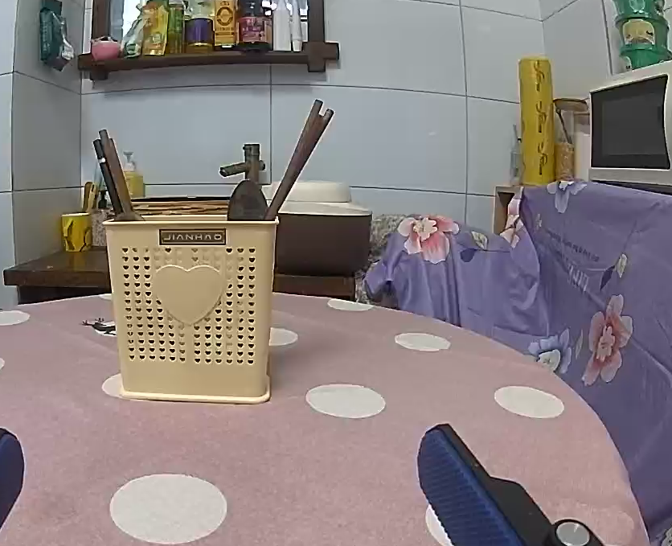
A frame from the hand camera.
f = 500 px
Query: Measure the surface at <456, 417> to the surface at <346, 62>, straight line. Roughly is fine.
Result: 1.2m.
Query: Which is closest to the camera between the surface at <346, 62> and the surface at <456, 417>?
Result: The surface at <456, 417>.
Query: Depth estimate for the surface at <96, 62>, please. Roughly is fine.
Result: 1.2m.
